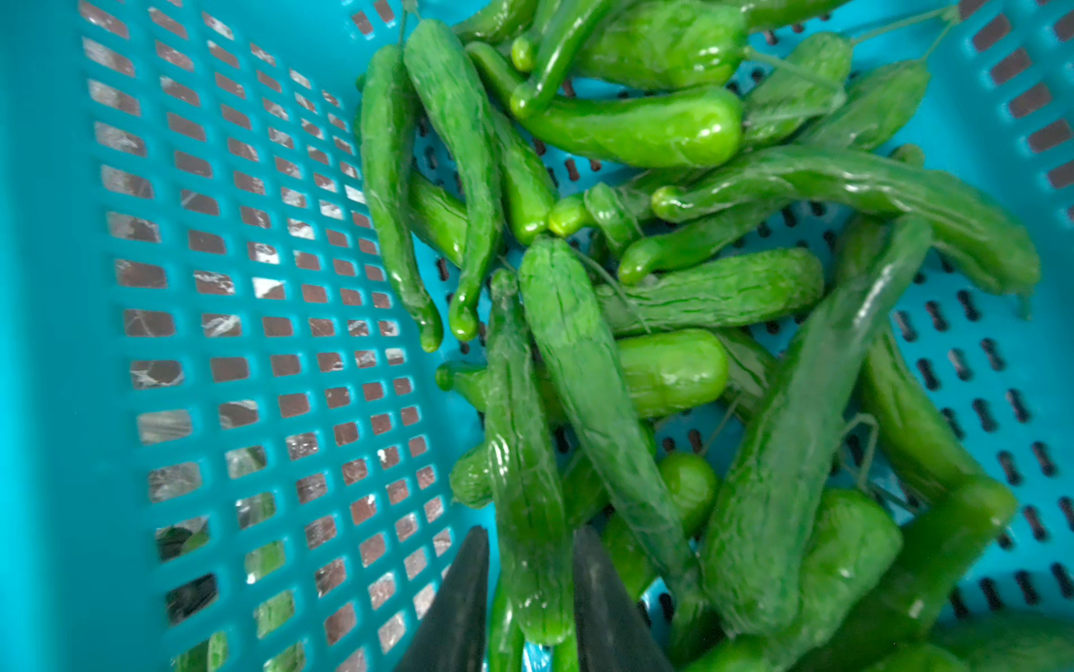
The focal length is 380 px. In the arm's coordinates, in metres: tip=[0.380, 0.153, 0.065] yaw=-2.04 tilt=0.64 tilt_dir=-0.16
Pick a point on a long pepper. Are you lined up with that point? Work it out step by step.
Long pepper: pixel (523, 435)
Spot straight below the gripper: (534, 539)
Error right in the image ≈ -0.004 m
Error up in the image ≈ 0.025 m
Image right, in the arm's axes = (cos(yaw), sin(yaw)) = (cos(-2.04), sin(-2.04)) = (-0.452, -0.892)
Image up, in the arm's axes = (-sin(yaw), cos(yaw)) = (0.892, -0.452)
Move = error right × image right + error up × image up = -0.004 × (-0.452, -0.892) + 0.025 × (0.892, -0.452) = (0.024, -0.008) m
Target = tip + move = (0.380, 0.153) + (0.024, -0.008) = (0.404, 0.145) m
Distance to move = √(0.024² + (-0.008)²) = 0.025 m
Lined up (within 0.02 m)? 0.025 ≥ 0.02, so no
